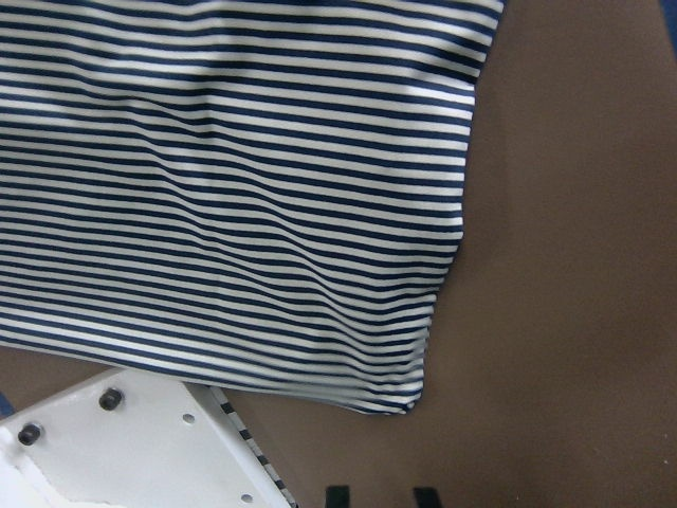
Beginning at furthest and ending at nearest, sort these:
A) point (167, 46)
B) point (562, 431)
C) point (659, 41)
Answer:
point (562, 431), point (167, 46), point (659, 41)

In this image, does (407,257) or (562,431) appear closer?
(407,257)

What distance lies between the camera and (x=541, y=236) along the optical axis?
0.753 ft

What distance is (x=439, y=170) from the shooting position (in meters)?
0.221

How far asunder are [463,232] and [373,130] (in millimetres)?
64

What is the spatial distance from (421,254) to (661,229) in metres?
0.109

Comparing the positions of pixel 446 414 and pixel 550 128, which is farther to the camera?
pixel 446 414

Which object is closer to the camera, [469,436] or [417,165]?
[417,165]

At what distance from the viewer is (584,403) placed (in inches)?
10.15

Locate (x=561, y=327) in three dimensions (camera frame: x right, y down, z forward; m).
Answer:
(0.111, 0.038, 0.245)

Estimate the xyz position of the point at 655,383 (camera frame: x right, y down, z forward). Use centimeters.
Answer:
(16.2, 6.7, 25.0)

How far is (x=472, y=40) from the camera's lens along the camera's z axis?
0.205 metres

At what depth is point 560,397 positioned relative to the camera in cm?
25.8

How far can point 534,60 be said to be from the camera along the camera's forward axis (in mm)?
205

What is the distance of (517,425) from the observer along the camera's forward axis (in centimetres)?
26.7

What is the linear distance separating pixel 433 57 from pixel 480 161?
0.050 m

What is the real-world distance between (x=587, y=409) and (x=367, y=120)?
18.9 centimetres

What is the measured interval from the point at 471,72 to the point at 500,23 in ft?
0.071

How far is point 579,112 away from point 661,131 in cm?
3.6

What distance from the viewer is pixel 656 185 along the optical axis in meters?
0.216

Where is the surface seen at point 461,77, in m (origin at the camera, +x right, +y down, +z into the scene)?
(0.052, -0.075, 0.210)

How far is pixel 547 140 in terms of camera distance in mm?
214

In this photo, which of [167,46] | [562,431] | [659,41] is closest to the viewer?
[659,41]
